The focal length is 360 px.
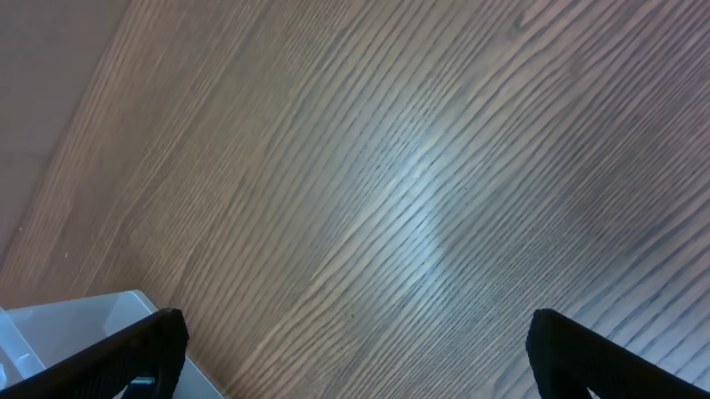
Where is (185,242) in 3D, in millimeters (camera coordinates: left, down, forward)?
(179, 48, 386)

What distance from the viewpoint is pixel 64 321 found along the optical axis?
32.1cm

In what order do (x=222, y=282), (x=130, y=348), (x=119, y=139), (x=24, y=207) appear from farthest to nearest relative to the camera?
(x=24, y=207) → (x=119, y=139) → (x=222, y=282) → (x=130, y=348)

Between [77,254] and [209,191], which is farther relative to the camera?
[77,254]

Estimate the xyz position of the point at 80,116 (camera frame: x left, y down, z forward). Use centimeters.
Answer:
(33.8, -10.1, 44.4)

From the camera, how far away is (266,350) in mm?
351

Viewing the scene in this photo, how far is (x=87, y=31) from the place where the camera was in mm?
410

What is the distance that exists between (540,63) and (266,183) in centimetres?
25.2

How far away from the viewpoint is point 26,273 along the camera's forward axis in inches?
19.26

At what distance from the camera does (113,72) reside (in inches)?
16.63

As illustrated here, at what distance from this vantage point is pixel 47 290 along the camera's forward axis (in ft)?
1.55

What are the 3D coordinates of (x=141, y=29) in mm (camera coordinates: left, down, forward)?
(239, -192, 405)

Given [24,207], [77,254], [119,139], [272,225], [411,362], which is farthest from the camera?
[24,207]

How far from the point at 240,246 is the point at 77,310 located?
0.16m

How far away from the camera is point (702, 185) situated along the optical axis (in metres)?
0.23

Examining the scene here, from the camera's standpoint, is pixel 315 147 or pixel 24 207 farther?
pixel 24 207

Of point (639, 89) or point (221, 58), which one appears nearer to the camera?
point (639, 89)

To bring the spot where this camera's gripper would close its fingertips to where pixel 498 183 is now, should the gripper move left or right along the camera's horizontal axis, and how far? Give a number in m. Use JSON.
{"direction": "right", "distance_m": 0.112}

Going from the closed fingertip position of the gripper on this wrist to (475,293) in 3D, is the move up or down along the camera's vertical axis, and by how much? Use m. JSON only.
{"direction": "down", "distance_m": 0.040}

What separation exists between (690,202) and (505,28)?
6.79 inches

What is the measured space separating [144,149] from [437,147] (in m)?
0.33

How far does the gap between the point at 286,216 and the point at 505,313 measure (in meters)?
0.20

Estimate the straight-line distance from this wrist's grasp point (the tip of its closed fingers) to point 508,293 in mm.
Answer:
218

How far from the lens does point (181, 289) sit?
38.9cm

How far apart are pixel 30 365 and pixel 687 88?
50.4 cm

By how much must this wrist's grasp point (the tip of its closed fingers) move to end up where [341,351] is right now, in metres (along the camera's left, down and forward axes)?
(0.009, 0.104, 0.228)

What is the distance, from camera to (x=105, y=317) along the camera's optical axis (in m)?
0.36
